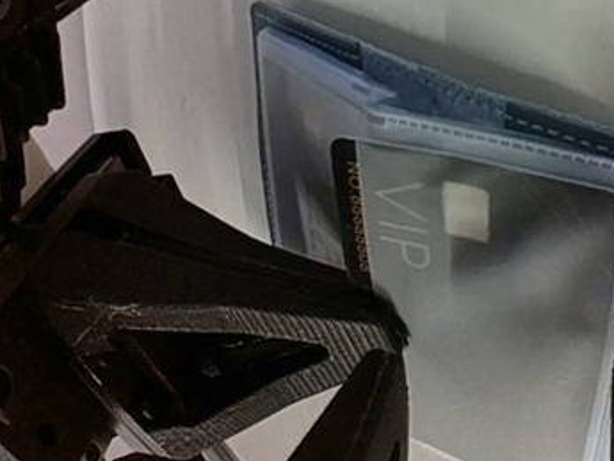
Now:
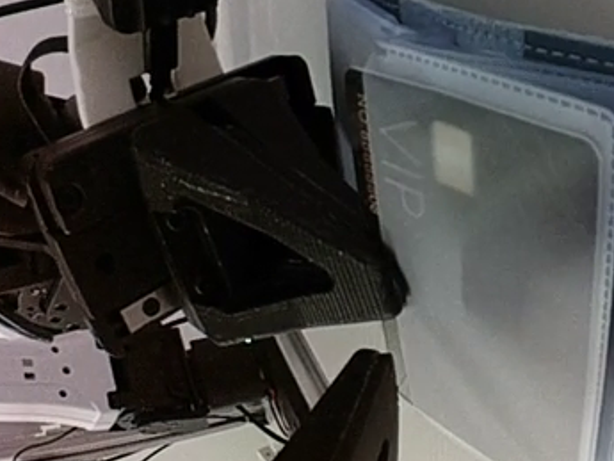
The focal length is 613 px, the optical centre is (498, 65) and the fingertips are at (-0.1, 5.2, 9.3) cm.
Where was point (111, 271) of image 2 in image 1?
[55, 440]
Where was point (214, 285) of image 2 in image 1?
[163, 404]
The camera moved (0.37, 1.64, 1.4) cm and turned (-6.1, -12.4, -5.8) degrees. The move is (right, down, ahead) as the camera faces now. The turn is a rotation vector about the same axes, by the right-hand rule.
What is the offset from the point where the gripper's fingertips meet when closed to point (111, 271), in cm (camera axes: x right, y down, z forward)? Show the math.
Match in image 1: (55, 440)
Lens distortion: too large to triangulate
Depth ≈ 13.7 cm
Right of the camera ≈ -10.5 cm
Down from the camera ≈ 5.6 cm
From the fingertips = (right, down, depth) − fingertips = (-10.5, 5.6, 13.7) − (-0.1, 5.2, 9.3) = (-10.4, 0.4, 4.4) cm
Between the fingers? no
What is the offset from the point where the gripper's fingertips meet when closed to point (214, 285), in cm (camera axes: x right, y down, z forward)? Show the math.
Match in image 1: (163, 404)
Lens distortion: too large to triangulate
Depth ≈ 14.4 cm
Right of the camera ≈ -7.5 cm
Down from the camera ≈ 5.9 cm
From the fingertips = (right, down, depth) − fingertips = (-7.5, 5.9, 14.4) − (-0.1, 5.2, 9.3) = (-7.4, 0.7, 5.1) cm
Between the fingers? no
